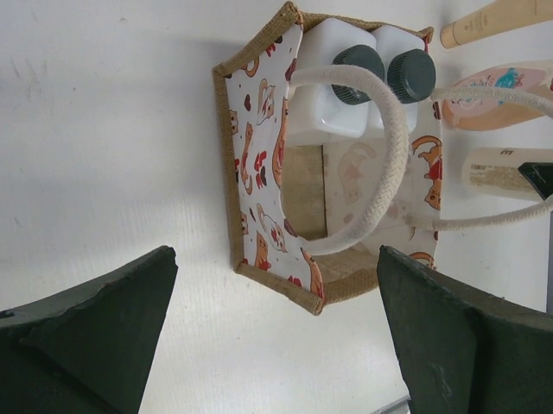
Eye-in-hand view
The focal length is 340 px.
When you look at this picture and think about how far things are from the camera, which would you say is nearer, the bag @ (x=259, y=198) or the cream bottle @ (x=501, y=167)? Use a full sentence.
The nearer to the camera, of the bag @ (x=259, y=198) and the cream bottle @ (x=501, y=167), is the bag.
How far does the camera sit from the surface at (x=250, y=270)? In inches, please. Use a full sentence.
The z-distance from the camera to the surface at (x=250, y=270) is 13.7 inches.
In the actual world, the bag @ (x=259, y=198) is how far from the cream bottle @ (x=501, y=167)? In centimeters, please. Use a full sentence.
The distance from the bag @ (x=259, y=198) to the cream bottle @ (x=501, y=167) is 36.3 centimeters.
